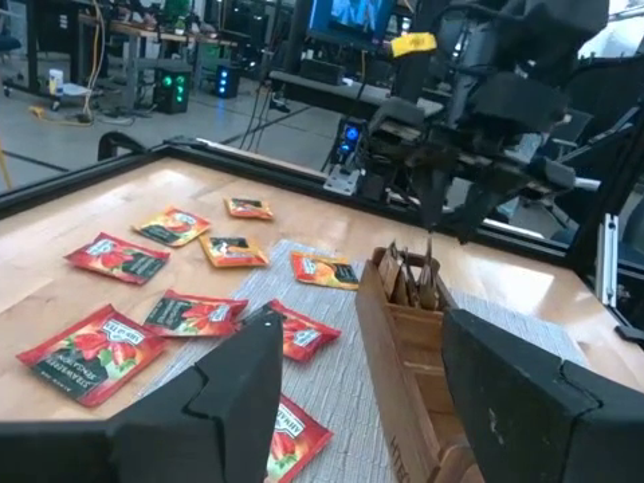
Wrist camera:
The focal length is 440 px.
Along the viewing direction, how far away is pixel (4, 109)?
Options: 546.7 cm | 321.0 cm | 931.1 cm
321.0 cm
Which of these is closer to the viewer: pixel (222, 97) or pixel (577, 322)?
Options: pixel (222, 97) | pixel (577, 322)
pixel (577, 322)
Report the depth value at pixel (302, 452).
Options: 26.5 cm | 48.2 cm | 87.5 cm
26.5 cm
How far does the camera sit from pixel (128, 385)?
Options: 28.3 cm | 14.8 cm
28.3 cm
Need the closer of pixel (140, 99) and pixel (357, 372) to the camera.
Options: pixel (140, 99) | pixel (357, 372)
pixel (357, 372)
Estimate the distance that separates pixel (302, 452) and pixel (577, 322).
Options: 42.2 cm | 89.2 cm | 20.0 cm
42.2 cm
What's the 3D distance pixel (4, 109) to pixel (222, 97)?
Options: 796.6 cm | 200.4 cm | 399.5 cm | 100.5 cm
200.4 cm
